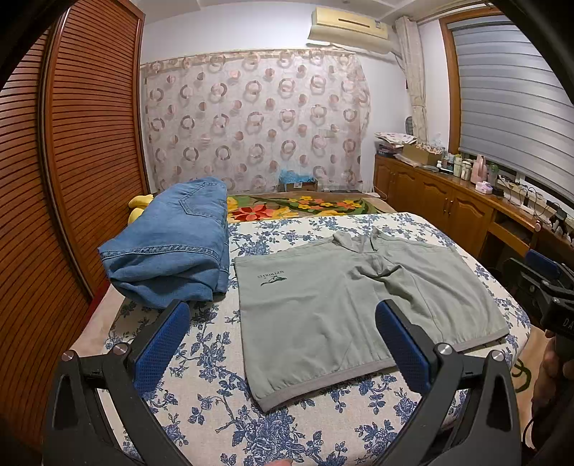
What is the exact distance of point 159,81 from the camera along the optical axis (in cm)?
142.0

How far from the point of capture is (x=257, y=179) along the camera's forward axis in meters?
2.02

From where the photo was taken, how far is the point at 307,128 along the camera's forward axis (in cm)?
185.3

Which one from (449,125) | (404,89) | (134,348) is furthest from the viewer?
(404,89)

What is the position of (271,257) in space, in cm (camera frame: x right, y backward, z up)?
(-1.7, -37.6, -2.5)

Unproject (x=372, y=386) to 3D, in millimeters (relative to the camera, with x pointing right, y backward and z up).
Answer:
(92, -176, -145)

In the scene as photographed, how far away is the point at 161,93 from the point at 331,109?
1.61 meters

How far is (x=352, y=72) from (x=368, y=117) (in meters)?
0.49

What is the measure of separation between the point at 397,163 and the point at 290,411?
6.784 feet

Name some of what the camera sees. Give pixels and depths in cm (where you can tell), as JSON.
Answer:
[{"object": "slatted wooden wardrobe", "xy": [71, 161]}, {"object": "flowered bed sheet", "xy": [201, 362], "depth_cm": 20.6}]

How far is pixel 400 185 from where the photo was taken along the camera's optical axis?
1729mm

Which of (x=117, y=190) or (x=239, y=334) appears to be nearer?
(x=239, y=334)

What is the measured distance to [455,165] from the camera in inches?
51.96

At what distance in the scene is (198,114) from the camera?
165.8cm

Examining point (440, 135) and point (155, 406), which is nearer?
point (155, 406)

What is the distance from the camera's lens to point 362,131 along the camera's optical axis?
1.89 metres

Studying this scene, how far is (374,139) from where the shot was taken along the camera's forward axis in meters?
1.94

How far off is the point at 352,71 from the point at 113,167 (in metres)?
2.12
